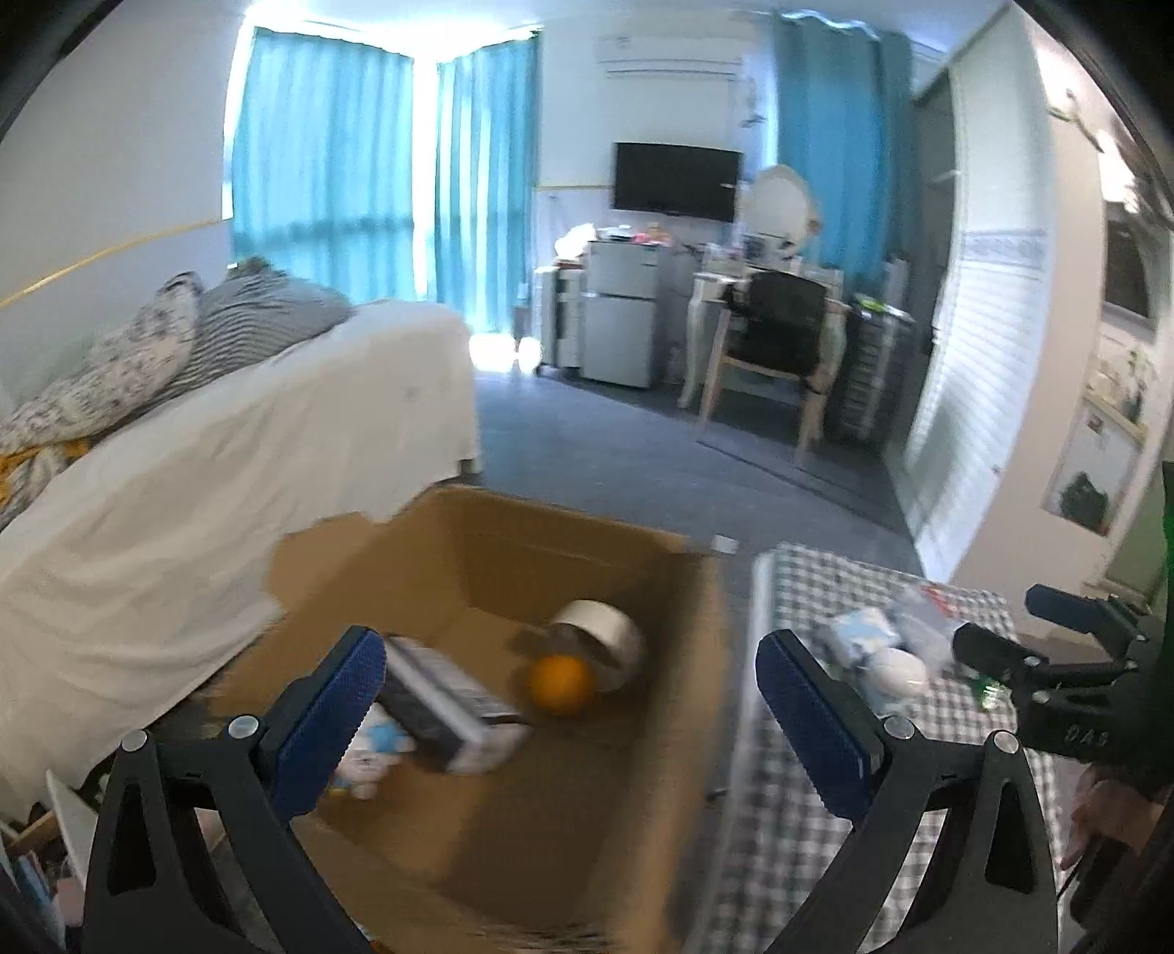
need width of the tape roll at (593, 630)
A: 49 mm
B: 26 mm
C: 90 mm
D: 14 mm
A
Distance from the small plush toy at (376, 746) to the cardboard box at (564, 846)?
A: 1467 mm
B: 157 mm
C: 331 mm
D: 697 mm
B
